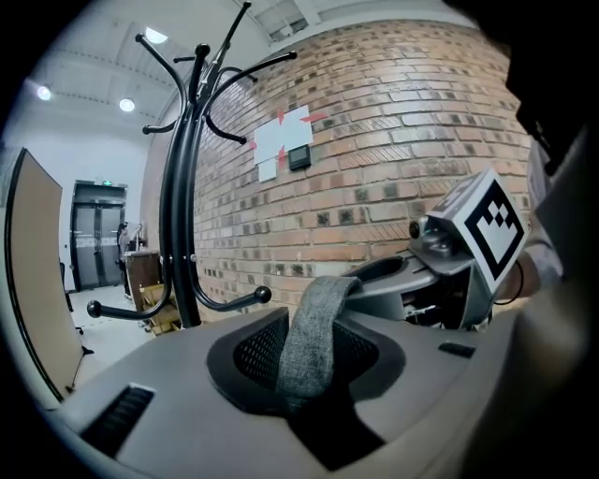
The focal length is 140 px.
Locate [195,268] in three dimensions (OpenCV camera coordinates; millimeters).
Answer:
(-154, 42, 174)

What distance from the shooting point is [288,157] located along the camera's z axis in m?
0.507

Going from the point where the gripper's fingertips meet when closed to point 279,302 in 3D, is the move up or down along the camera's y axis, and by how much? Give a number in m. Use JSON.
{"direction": "down", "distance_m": 0.219}

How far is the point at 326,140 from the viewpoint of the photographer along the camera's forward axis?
1.473ft

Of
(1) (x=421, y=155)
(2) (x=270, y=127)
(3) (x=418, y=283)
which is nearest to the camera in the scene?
(3) (x=418, y=283)

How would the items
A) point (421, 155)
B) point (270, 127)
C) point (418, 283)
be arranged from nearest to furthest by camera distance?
point (418, 283)
point (421, 155)
point (270, 127)

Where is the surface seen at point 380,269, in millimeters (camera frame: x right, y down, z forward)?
(85, 34, 139)

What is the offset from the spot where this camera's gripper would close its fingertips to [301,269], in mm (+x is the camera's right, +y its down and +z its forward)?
(-6, 62, 405)

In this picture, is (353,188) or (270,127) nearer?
(353,188)

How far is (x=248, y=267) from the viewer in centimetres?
64.1

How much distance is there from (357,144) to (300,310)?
517 mm

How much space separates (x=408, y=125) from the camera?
0.324 metres

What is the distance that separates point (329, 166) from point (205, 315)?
4.159ft

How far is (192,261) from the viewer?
0.171 meters

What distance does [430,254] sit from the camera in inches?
3.56

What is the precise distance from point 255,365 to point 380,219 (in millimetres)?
442

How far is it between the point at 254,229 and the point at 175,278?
0.464m

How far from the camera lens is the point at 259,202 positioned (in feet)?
1.943

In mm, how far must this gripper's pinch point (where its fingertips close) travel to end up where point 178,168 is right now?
262

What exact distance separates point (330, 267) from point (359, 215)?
0.634 feet

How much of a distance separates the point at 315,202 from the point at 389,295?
0.430m

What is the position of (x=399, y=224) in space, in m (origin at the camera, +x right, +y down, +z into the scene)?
(0.289, -0.044, 0.369)

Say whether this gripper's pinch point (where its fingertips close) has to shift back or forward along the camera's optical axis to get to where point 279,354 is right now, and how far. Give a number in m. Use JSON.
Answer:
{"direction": "back", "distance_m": 0.019}

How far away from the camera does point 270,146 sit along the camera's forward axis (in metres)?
0.554

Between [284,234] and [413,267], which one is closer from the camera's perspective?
[413,267]

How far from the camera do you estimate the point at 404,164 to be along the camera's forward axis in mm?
347

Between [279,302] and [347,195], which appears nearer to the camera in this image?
[347,195]
